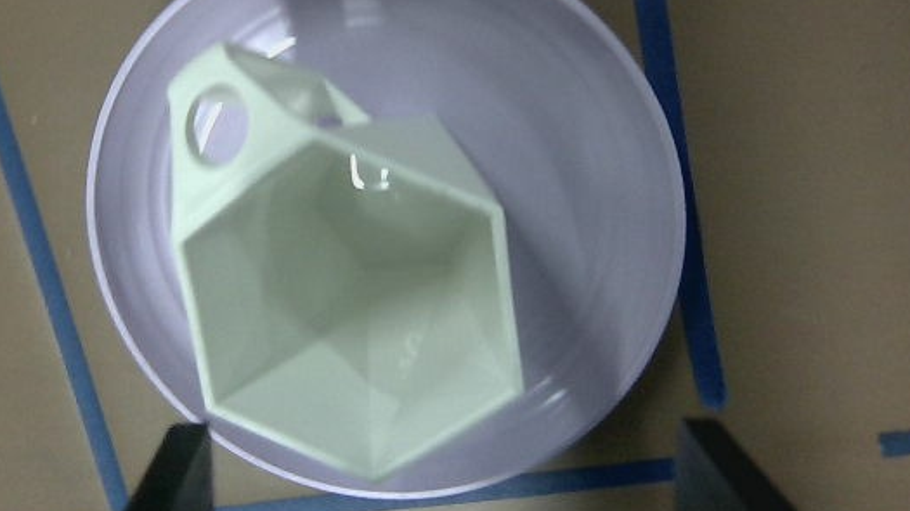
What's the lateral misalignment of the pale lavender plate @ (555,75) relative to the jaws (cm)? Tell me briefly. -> Estimate: 4.3 cm to the right.
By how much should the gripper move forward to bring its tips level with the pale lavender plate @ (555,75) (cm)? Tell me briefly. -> Close to 11.0 cm.
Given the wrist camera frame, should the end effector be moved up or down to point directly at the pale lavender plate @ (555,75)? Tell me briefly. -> Go up to aim at the pale lavender plate @ (555,75).
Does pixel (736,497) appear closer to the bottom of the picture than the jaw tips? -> Yes.
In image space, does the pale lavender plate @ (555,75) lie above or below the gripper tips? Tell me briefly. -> The pale lavender plate @ (555,75) appears above the gripper tips in the picture.
